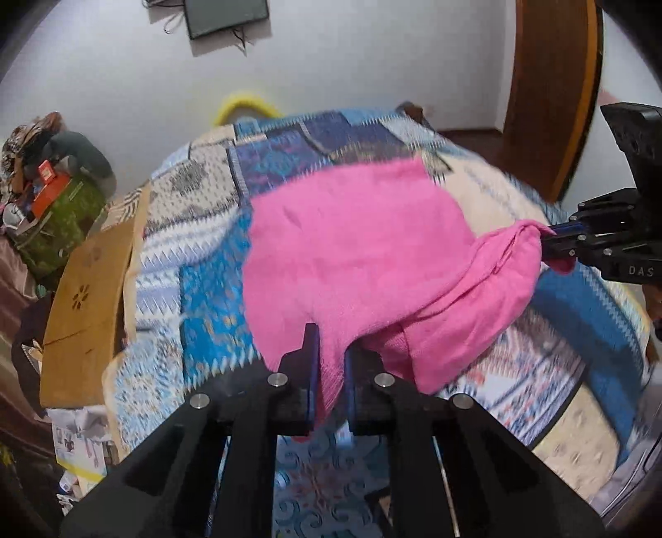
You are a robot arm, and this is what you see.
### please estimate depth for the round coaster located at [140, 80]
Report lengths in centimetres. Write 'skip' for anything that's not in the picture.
skip

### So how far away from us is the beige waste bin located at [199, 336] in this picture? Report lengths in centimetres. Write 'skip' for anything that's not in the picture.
skip

### What's the z-distance of the spot at [482, 366] from the camera? Report lengths in centimetres.
15.9 cm

### Do you see a flat pink garment anywhere?
Yep

### Determine whether the spot at [267, 96] or the spot at [352, 383] is closer to the camera.
The spot at [352, 383]

